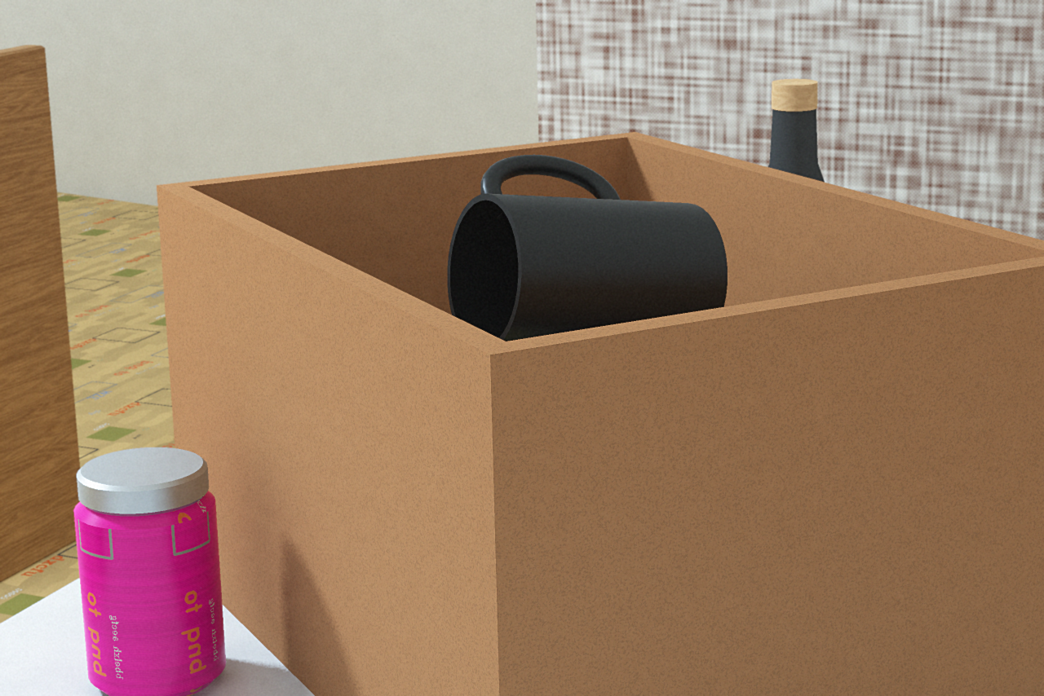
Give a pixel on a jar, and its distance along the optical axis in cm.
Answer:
(149, 573), 96.9 cm

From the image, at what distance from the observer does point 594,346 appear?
0.79m

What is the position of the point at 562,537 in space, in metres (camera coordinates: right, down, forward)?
(0.016, 0.074, 0.799)

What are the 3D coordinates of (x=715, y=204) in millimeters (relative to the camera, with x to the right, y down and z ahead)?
(108, -80, 1147)

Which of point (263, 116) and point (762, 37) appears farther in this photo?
point (263, 116)

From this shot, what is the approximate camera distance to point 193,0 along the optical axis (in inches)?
219.85

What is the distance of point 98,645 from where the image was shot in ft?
3.24

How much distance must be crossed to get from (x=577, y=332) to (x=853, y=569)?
0.17 meters

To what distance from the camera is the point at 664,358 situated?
80.2cm

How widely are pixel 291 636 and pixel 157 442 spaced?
9.095 ft

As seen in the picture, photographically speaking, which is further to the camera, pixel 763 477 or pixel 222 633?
pixel 222 633

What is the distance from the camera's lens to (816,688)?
2.879 ft

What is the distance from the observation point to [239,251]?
3.288 ft

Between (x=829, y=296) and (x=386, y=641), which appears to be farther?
(x=386, y=641)

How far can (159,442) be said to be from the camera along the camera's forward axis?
3731 millimetres

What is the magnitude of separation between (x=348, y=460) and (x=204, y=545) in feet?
0.38

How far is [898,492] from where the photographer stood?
0.87 metres

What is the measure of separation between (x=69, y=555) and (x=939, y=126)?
1988 millimetres
